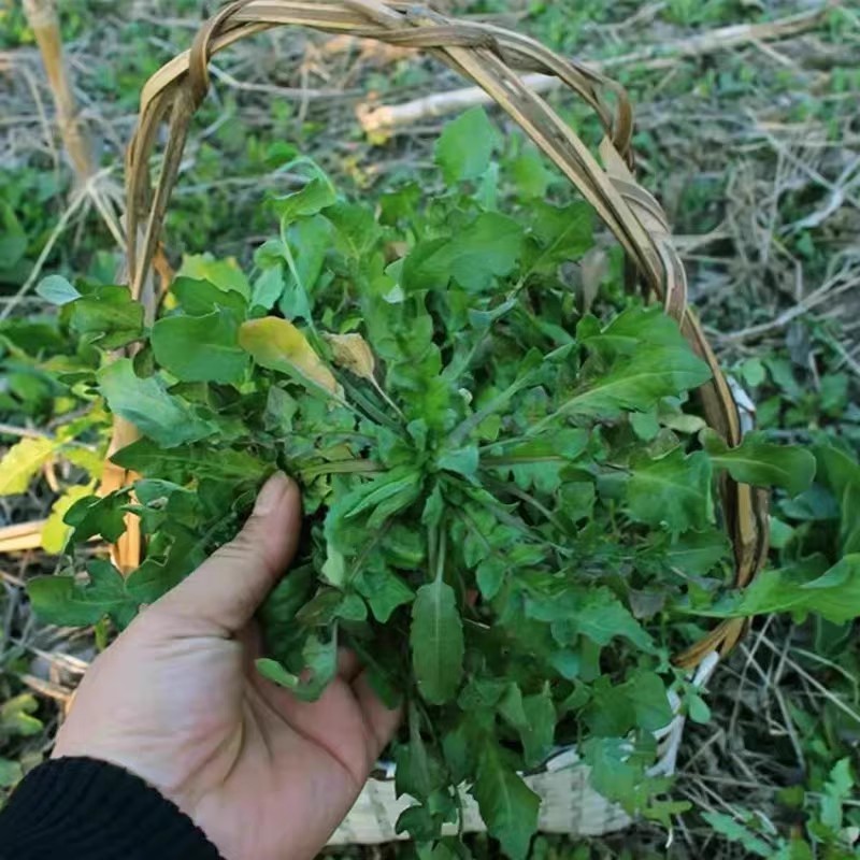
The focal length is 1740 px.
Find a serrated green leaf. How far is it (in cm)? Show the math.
Position in the image: (436, 642)
Edge pixels: (434, 581), (439, 703)
Size in the image = √((439 − 434)² + (703 − 581)²) = 122 px
True size ≈ 5.5 cm
Distance from the camera = focal length × true size / size in the image = 1740 × 5.5 / 122 = 78.4 cm
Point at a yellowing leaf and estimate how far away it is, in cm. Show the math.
Position in the image: (285, 350)
Edge pixels: (242, 324), (340, 387)
Size in the image = √((340 − 242)² + (387 − 324)²) = 117 px
True size ≈ 5.3 cm
Distance from the camera = focal length × true size / size in the image = 1740 × 5.3 / 117 = 78.8 cm
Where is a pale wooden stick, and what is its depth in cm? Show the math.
Position in the image: (632, 58)
Edge pixels: (361, 123), (829, 6)
Size in the image = √((829 − 361)² + (123 − 6)²) = 482 px
True size ≈ 38.6 cm
Distance from the camera = focal length × true size / size in the image = 1740 × 38.6 / 482 = 139.3 cm
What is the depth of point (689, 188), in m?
1.274
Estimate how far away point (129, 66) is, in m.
1.450
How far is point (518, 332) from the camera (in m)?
0.890
